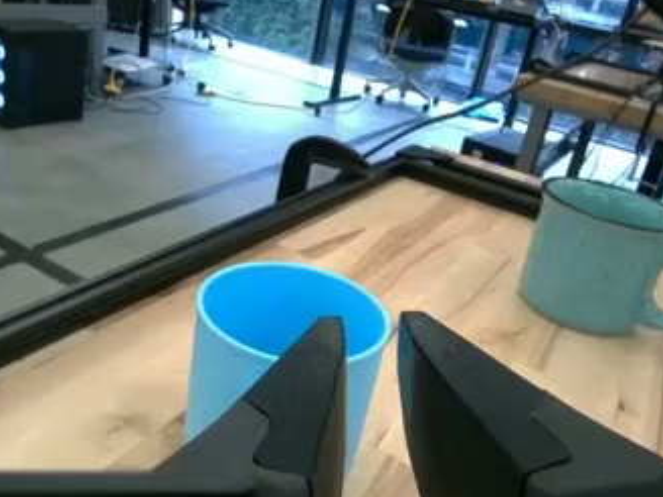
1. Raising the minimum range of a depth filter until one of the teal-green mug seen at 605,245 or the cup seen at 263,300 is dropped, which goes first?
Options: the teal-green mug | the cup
the cup
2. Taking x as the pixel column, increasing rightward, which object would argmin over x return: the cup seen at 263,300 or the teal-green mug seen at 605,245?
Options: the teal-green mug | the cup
the cup
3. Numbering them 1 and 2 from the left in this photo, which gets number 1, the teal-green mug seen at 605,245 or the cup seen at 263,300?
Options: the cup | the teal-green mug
the cup
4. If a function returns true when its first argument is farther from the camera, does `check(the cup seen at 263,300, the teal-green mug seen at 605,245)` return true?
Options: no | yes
no
